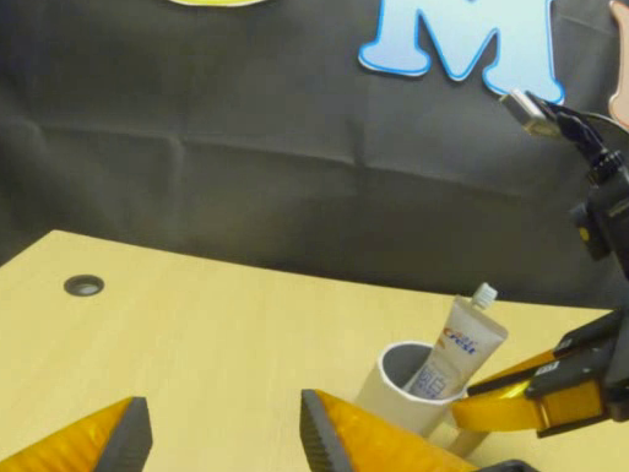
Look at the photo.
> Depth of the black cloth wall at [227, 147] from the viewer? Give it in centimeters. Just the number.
68.5
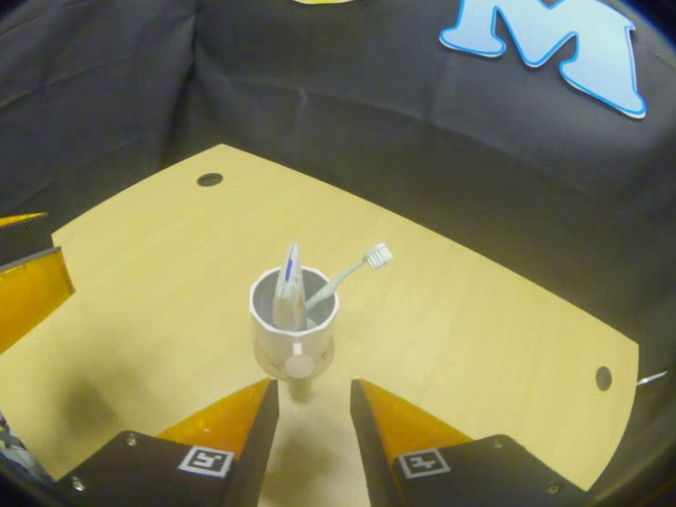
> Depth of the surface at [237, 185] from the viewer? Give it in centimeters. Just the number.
55.5
